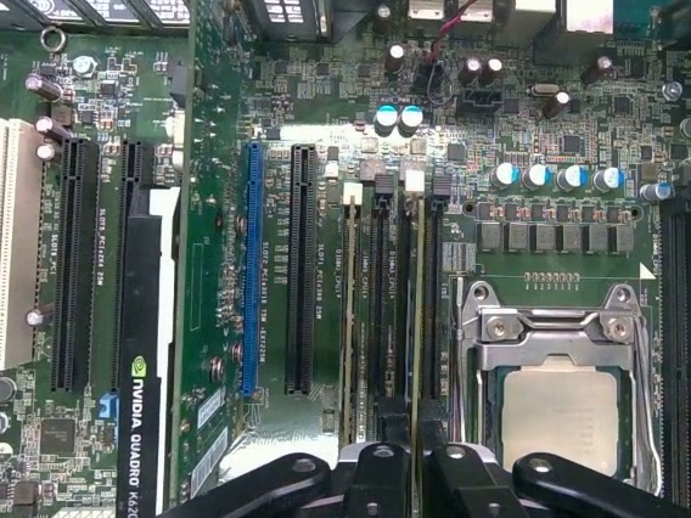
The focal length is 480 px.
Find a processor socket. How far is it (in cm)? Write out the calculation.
Location: (561, 415)
Opposite edges: (503, 410), (618, 417)
Apparent size = √((618 − 503)² + (417 − 410)²) = 115 px
Physical size ≈ 4.3 cm
Distance from the camera = focal length × physical size ÷ apparent size = 480 × 4.3 ÷ 115 = 17.9 cm
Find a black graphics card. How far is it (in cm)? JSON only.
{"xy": [149, 349], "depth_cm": 10.9}
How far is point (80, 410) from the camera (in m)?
0.173
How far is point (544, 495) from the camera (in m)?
0.100
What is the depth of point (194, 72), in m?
0.111
